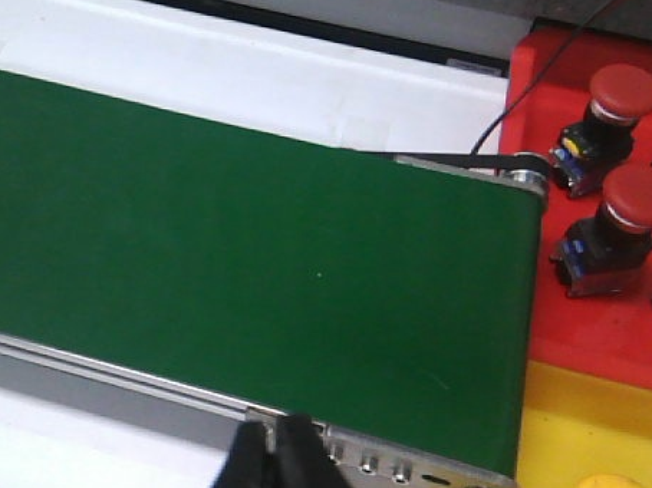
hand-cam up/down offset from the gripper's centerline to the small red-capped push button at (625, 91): up 0.03 metres
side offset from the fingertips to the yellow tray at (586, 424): right 0.16 metres
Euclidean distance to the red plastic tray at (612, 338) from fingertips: 0.33 metres
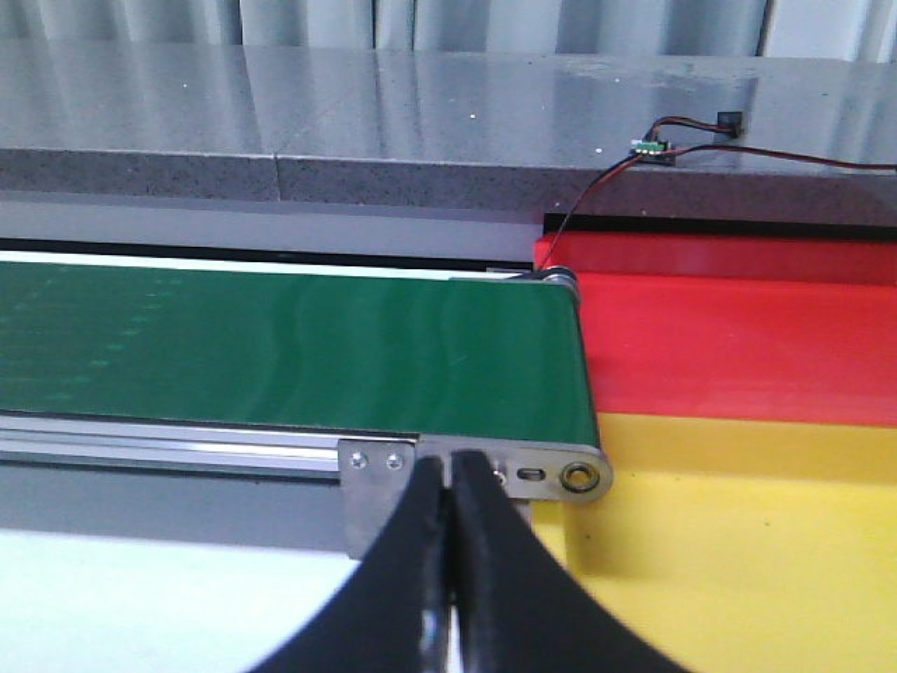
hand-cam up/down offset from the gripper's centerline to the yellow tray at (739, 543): down 0.14 metres
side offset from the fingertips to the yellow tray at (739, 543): right 0.13 metres
